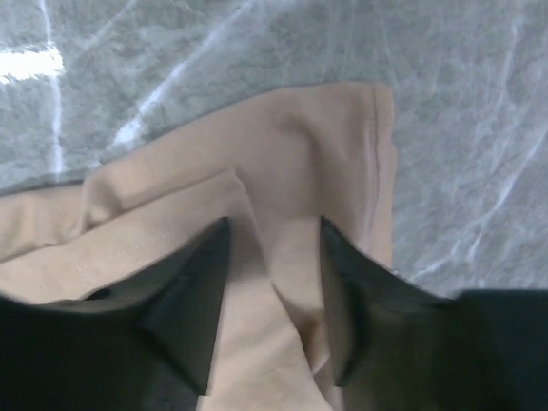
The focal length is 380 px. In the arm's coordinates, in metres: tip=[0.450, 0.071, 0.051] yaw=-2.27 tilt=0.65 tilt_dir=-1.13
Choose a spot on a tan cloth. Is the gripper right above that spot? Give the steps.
Tan cloth: pixel (283, 158)
Spot straight below the gripper: (260, 207)
Offset right in the image ~ 0.012 m
Offset up in the image ~ 0.022 m
Image right, in the arm's axes = (cos(yaw), sin(yaw)) = (cos(-2.27), sin(-2.27)) = (-0.644, -0.765)
Image up, in the arm's axes = (-sin(yaw), cos(yaw)) = (0.765, -0.644)
Move = offset right * image right + offset up * image up = 0.012 * (-0.644, -0.765) + 0.022 * (0.765, -0.644) = (0.009, -0.023) m
Target = tip + move = (0.450, 0.071) + (0.009, -0.023) = (0.459, 0.048) m
Length of the move = sqrt(0.009**2 + (-0.023)**2) = 0.025 m
Lined up (within 0.02 m)? 0.025 >= 0.02, so no
